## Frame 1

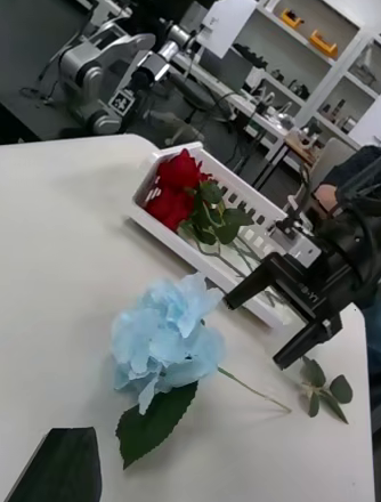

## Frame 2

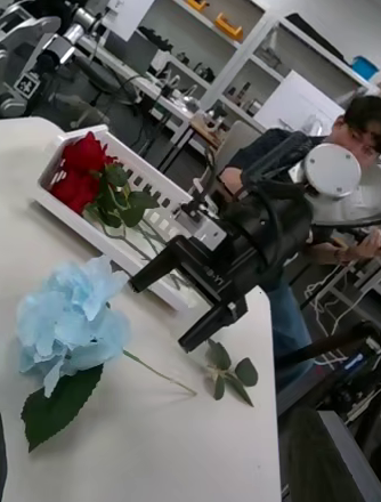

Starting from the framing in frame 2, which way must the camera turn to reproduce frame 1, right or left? left
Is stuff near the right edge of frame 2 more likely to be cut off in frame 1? yes
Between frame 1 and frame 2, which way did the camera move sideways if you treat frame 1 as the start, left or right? right
